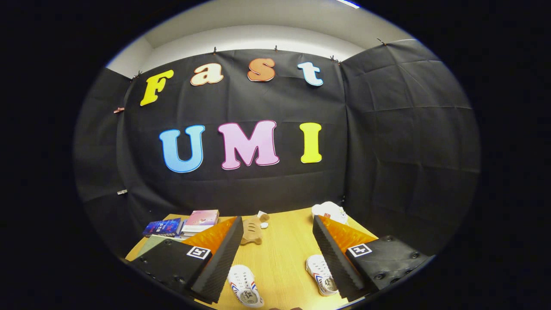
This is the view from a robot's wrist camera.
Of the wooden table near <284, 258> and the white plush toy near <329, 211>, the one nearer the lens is the wooden table.
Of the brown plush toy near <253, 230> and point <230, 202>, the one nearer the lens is the brown plush toy near <253, 230>.
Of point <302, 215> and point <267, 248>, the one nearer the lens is point <267, 248>.
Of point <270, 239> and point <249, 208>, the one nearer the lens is point <270, 239>.
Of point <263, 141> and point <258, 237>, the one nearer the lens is point <258, 237>.
